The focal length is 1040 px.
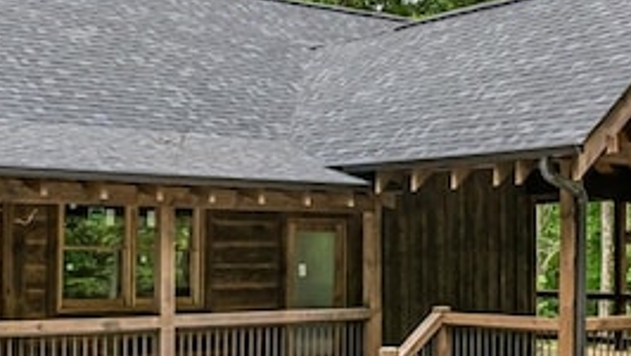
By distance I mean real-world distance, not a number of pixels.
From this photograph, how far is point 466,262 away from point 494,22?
3378 mm

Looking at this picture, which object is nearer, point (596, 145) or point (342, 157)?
point (596, 145)

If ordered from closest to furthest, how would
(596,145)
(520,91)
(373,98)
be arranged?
(596,145) < (520,91) < (373,98)

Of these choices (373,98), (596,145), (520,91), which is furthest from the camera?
(373,98)

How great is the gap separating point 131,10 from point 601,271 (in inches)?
600

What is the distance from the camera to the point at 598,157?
9.88 m

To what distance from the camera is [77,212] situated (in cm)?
1368

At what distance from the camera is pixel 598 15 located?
1235 cm

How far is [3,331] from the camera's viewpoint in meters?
9.88

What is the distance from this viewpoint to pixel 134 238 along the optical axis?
12.5m

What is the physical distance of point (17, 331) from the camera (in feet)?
32.8

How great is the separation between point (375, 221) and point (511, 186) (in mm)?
3324

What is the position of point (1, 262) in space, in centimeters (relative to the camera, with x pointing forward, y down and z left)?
(1212, 98, 364)

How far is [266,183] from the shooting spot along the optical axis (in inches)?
442

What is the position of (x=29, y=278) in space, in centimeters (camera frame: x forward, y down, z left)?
(1213, 118, 332)

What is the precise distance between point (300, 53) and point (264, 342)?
6.83 m

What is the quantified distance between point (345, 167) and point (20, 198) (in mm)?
4007

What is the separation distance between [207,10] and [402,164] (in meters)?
7.50

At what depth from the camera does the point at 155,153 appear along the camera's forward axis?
11.3 m

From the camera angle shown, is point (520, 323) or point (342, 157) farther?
point (342, 157)

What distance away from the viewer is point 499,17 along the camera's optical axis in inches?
578

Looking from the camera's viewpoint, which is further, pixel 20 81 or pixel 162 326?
pixel 20 81

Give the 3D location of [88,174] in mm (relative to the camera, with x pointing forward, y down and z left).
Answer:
(9886, -30, 2137)
